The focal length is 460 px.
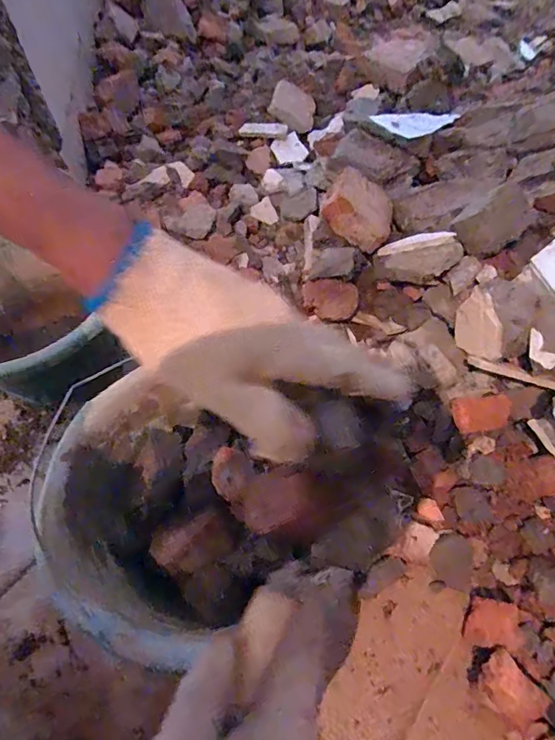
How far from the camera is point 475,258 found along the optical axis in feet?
1.829

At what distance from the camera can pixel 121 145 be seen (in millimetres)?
802

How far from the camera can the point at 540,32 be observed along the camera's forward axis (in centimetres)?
100.4

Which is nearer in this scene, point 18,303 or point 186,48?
point 18,303

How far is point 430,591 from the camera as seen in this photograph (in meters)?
0.486

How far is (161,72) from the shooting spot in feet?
2.917

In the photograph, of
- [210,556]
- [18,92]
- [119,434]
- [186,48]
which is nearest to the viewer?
[210,556]

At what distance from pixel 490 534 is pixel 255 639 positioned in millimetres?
341

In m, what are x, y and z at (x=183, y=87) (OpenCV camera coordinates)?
(-0.182, -0.547, 0.884)

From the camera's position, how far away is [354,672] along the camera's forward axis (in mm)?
457

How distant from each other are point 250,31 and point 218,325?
98.3cm

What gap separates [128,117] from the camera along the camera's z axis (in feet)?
2.698

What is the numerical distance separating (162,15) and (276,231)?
0.594 m

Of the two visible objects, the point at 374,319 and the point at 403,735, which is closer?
the point at 403,735

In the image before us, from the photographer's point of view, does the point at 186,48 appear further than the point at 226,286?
Yes

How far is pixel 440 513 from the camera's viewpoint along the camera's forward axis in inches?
20.21

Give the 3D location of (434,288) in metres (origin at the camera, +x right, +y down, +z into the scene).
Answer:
(0.198, -0.102, 0.575)

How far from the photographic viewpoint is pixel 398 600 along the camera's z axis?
487mm

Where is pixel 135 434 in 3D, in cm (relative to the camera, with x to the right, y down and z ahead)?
(-14.3, 6.5, 46.0)

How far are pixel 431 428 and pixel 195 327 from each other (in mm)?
396

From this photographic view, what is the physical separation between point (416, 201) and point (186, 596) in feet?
1.756

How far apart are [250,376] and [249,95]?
0.794m

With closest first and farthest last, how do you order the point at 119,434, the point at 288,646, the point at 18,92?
the point at 288,646
the point at 119,434
the point at 18,92
